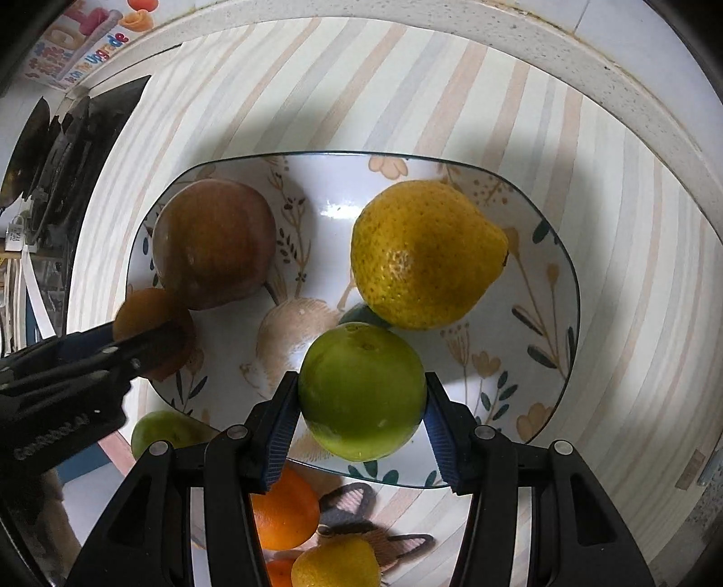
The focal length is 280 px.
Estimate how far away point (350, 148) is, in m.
0.15
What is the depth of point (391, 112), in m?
0.14
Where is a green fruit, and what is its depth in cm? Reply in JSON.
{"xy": [362, 391], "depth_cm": 8.8}
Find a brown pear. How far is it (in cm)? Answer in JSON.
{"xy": [213, 244], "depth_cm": 9.4}
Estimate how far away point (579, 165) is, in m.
0.12
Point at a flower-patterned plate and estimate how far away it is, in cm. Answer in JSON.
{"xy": [533, 235], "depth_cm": 10.7}
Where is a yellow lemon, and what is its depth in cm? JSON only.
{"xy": [425, 253], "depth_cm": 8.3}
